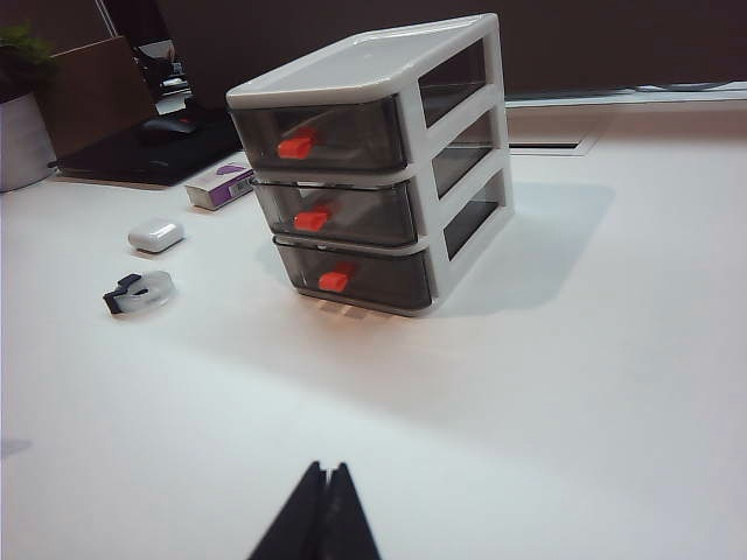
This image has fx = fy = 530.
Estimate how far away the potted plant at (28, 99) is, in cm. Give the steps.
Physical span ~ 26.4 cm
Endpoints: (28, 27), (28, 183)
Span in the image = 183 - 27 = 156 px
Distance = focal length * physical span / span in the image = 530 * 26.4 / 156 = 89.7 cm
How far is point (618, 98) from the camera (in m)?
0.646
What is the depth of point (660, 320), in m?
0.316
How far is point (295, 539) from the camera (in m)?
0.078
